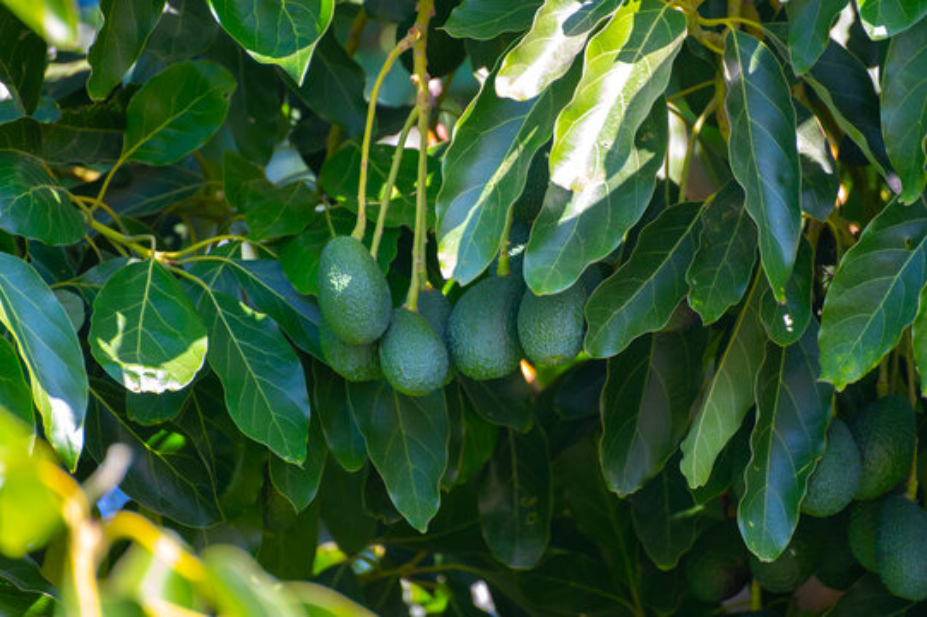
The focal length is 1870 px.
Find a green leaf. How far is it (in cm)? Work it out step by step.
Position in the image: (766, 151)
Opposite edges: (746, 35), (783, 299)
Size in pixels = √((783 - 746)² + (299 - 35)²) = 267 px
Actual size ≈ 22.0 cm
Depth = focal length × actual size / size in pixels = 1870 × 22.0 / 267 = 154.1 cm
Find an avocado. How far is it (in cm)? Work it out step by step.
Position in the image: (353, 292)
Opposite edges: (338, 237), (367, 343)
Size in pixels = √((367 - 338)² + (343 - 237)²) = 110 px
Actual size ≈ 9.1 cm
Depth = focal length × actual size / size in pixels = 1870 × 9.1 / 110 = 154.7 cm
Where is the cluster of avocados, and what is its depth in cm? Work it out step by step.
Position in the image: (436, 326)
Opposite edges: (322, 316), (580, 336)
Size in pixels = √((580 - 322)² + (336 - 316)²) = 259 px
Actual size ≈ 21.6 cm
Depth = focal length × actual size / size in pixels = 1870 × 21.6 / 259 = 156.0 cm
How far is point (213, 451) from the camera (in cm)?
179.9
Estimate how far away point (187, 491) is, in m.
1.760
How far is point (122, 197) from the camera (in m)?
2.066
